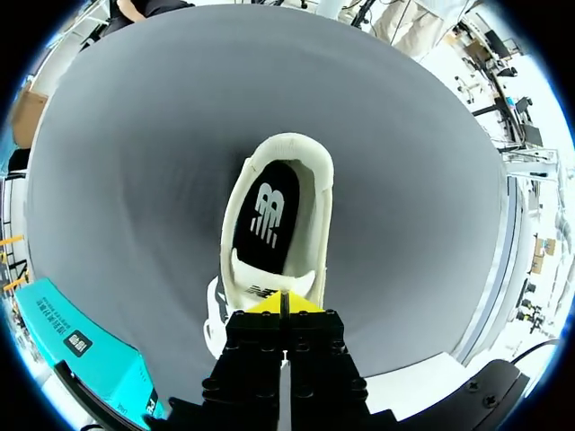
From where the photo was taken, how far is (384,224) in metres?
0.232

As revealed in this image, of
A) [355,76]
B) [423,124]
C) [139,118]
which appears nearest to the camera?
[139,118]

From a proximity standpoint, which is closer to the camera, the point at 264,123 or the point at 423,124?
the point at 264,123

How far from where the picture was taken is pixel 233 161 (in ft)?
0.662

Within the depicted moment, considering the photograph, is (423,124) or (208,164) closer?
(208,164)

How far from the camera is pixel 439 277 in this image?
26.3cm

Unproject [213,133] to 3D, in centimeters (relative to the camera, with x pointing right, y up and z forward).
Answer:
(-8.5, 10.2, 19.6)

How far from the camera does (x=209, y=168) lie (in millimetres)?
199

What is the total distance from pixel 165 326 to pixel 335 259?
263mm

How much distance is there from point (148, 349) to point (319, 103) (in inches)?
18.42

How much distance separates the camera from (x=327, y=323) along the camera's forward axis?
7.4 cm

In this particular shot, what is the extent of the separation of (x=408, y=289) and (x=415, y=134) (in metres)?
0.254

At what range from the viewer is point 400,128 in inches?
8.88

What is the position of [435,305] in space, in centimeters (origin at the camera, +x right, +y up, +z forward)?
(30.7, -17.7, 26.9)

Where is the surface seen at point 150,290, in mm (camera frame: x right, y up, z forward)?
(-186, -97, 199)

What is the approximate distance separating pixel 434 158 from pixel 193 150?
0.367m

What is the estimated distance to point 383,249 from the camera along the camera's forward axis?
23.6 centimetres

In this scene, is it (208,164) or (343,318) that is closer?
(208,164)

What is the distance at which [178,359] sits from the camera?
212mm

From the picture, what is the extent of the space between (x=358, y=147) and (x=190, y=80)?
0.247 meters

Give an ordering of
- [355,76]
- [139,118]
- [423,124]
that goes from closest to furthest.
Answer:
[139,118] → [355,76] → [423,124]

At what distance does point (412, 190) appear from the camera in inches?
9.28
